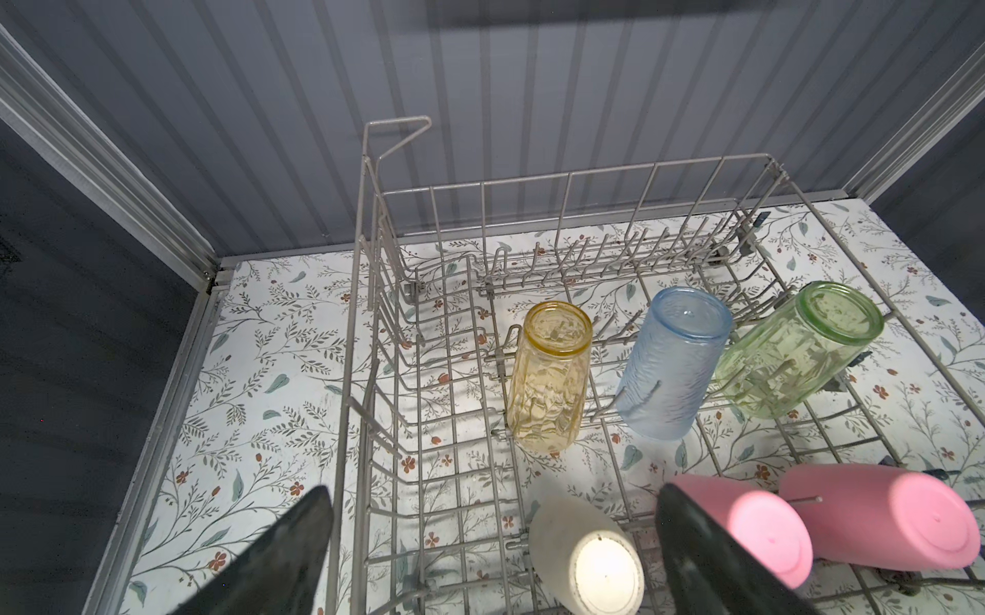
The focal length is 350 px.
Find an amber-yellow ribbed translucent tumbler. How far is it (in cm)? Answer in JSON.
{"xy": [549, 378], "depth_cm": 30.1}
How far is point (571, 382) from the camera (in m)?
0.303
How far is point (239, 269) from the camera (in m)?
0.559
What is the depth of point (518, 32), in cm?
39.6
